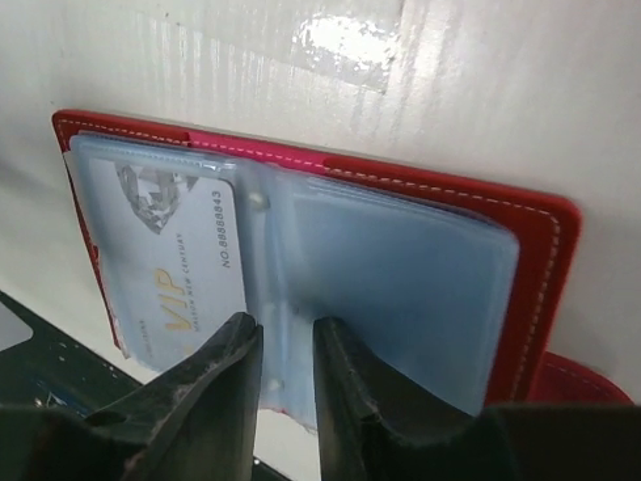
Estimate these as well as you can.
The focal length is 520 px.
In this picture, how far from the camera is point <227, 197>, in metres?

Roughly 0.141 metres.

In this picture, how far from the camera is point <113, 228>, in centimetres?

Approximately 17.1 centimetres.

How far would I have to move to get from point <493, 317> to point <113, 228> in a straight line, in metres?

~0.123 metres

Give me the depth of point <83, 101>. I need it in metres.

It's roughly 0.162 metres from the lens.

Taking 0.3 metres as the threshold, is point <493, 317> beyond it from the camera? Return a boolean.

false

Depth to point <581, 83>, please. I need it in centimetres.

That's 9.5 centimetres.

